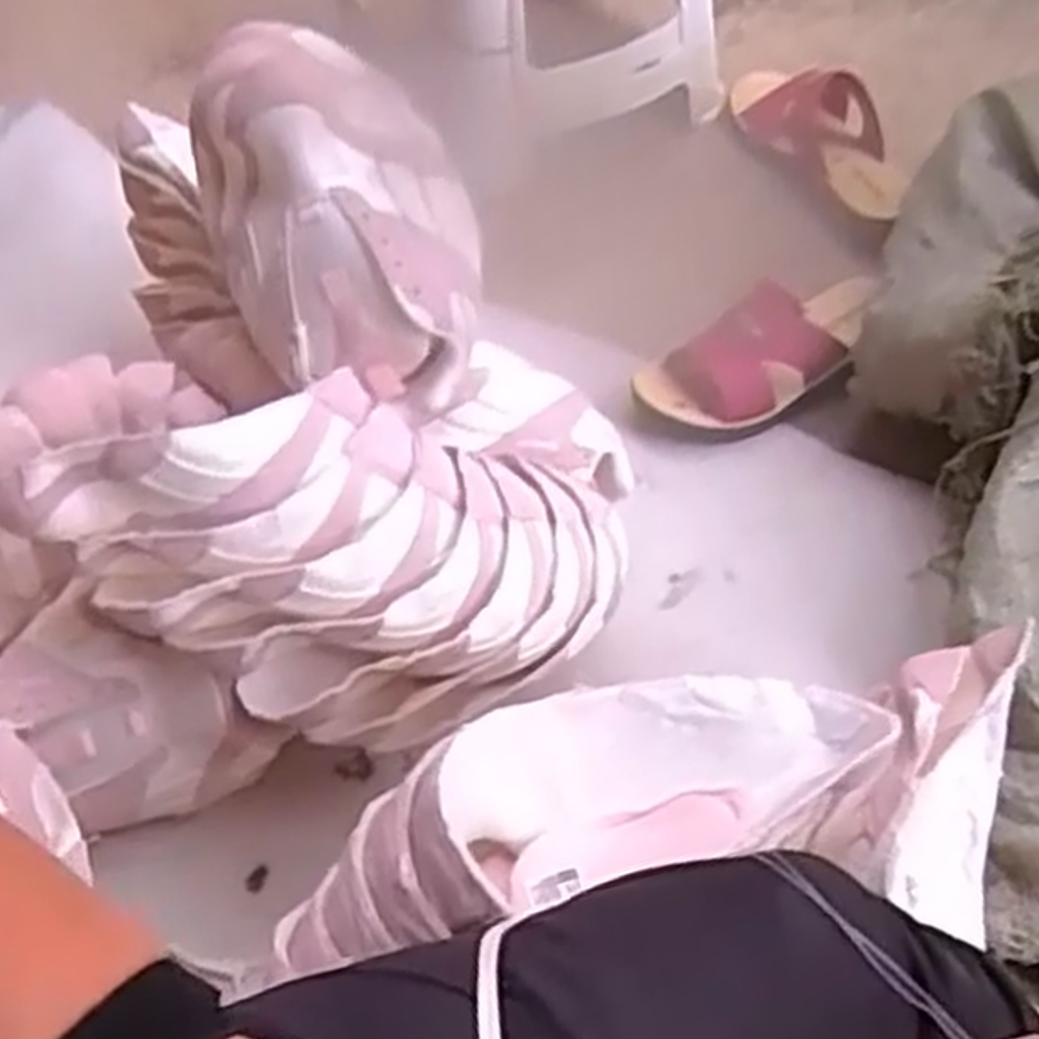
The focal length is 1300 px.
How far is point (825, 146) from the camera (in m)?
1.087
